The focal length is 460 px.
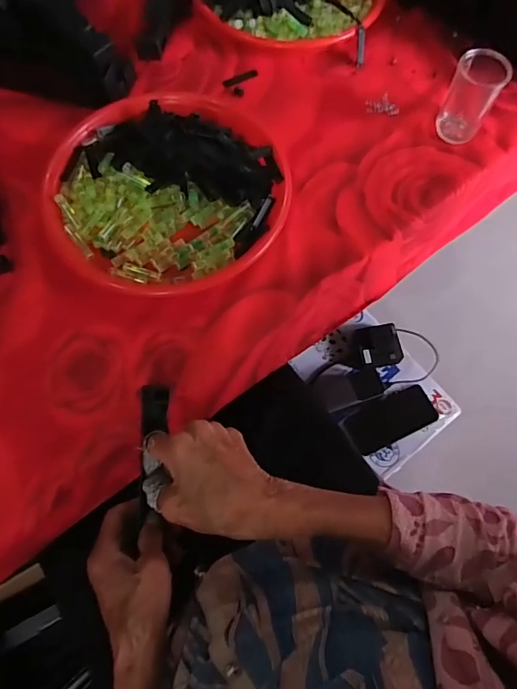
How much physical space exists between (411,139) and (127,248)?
1.150 feet

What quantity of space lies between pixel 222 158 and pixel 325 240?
14.4 centimetres

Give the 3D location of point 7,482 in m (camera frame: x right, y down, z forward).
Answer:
(-0.221, 0.121, 0.409)

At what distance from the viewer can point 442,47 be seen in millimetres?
604

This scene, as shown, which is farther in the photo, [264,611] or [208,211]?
[208,211]

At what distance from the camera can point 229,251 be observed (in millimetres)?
474

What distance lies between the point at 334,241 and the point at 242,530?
12.12 inches

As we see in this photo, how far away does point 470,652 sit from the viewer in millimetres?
273

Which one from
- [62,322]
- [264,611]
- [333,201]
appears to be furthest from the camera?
[333,201]

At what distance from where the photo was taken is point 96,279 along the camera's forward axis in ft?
1.56

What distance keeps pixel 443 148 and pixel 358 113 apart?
109 millimetres

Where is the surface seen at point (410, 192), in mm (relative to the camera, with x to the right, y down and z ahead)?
(170, -170, 519)

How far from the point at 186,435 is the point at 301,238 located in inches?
9.99

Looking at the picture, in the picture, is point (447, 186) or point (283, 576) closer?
point (283, 576)

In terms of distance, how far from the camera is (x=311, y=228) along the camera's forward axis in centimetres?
50.2

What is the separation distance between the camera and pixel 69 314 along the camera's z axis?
46.5 centimetres

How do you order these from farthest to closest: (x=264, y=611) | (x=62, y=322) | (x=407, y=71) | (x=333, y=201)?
(x=407, y=71) → (x=333, y=201) → (x=62, y=322) → (x=264, y=611)

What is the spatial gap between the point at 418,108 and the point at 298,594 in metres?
0.55

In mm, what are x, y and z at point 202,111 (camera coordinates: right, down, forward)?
(-65, -268, 535)

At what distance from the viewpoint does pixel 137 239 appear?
484 millimetres

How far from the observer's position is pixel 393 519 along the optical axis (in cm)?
35.3

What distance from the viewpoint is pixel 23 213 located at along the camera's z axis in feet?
1.64

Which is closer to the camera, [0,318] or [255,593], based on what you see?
[255,593]
